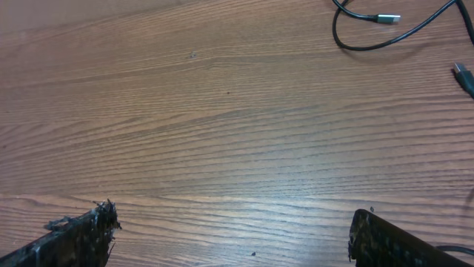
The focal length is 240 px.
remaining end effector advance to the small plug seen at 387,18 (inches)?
12.5 inches
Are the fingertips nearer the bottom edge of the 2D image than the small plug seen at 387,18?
yes
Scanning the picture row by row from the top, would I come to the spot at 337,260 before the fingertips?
no
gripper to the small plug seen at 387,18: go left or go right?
right
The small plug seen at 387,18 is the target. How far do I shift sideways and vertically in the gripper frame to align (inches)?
right 8.8 inches, then up 3.0 inches
